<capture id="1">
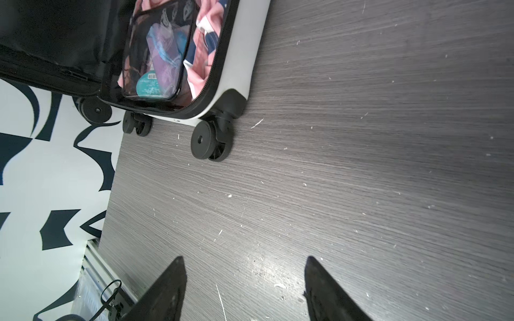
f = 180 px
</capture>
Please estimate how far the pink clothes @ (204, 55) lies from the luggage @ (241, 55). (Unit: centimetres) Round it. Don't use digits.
five centimetres
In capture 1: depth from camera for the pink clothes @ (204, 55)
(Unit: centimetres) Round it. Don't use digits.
twenty-two centimetres
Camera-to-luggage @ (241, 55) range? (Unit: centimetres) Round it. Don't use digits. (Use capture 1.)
twenty-five centimetres
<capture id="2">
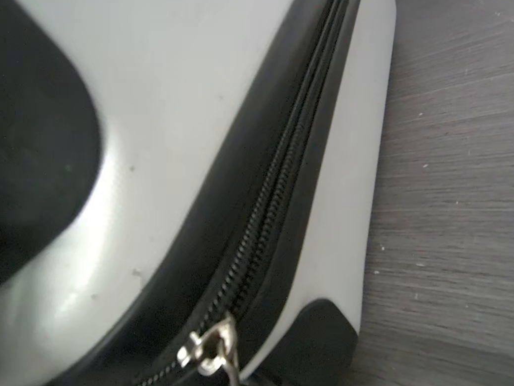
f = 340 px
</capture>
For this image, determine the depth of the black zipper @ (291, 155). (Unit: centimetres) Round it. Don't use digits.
nine centimetres
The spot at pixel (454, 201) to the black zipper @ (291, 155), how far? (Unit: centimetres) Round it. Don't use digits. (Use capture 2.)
fourteen centimetres
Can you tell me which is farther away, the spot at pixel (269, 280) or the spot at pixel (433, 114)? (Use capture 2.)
the spot at pixel (433, 114)
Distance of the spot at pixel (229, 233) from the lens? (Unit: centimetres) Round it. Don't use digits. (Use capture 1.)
twenty-eight centimetres
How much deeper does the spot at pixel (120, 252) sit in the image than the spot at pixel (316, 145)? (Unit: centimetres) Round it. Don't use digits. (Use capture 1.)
twenty-one centimetres
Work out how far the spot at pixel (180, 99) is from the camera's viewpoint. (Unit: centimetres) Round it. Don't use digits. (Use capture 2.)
seven centimetres
